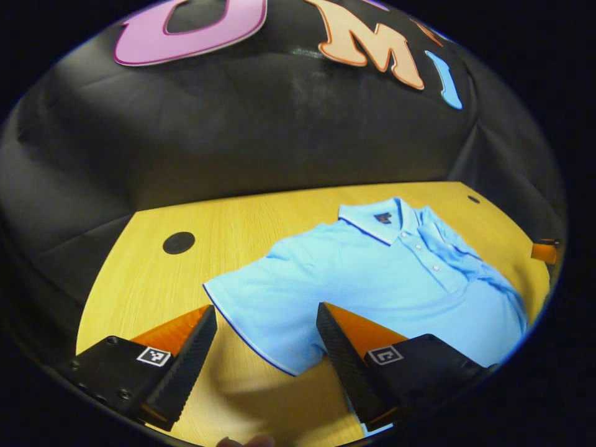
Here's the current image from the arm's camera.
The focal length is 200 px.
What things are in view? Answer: Polo shirt, table, gripper fingers, dark backdrop, colourful letters
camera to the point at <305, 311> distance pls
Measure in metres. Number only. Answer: 0.180
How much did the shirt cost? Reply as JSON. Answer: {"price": null, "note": "can't tell from the photo"}
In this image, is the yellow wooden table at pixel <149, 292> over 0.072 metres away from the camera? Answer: yes
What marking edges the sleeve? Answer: Thin dark blue and white trim
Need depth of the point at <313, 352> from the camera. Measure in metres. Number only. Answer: 0.141
